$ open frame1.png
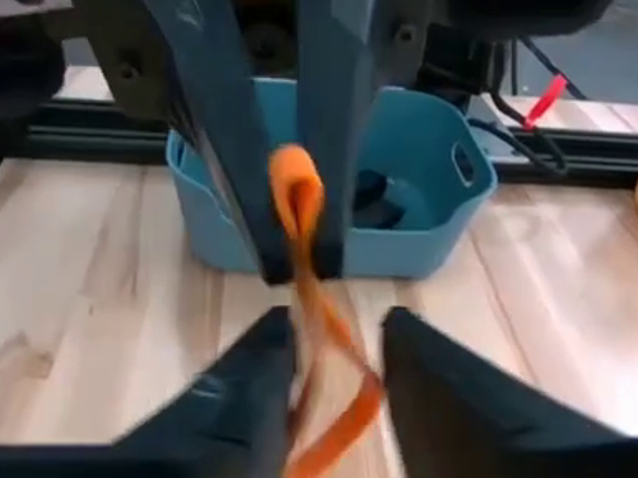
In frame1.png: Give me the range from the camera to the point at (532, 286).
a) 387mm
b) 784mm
a

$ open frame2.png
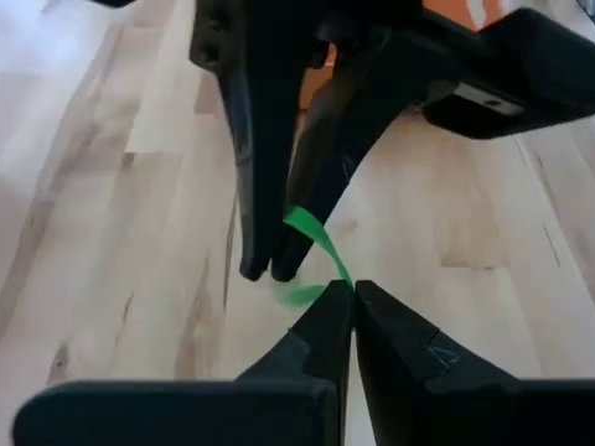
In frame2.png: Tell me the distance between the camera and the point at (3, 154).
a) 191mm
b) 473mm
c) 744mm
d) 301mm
d

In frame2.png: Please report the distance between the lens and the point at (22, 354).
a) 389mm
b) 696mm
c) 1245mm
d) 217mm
d

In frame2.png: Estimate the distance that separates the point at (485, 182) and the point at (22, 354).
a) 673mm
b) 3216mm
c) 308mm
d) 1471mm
c

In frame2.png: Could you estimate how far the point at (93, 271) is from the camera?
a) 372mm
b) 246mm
b

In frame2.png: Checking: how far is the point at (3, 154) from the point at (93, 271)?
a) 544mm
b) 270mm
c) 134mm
c

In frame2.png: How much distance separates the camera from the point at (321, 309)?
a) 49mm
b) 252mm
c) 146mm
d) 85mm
d

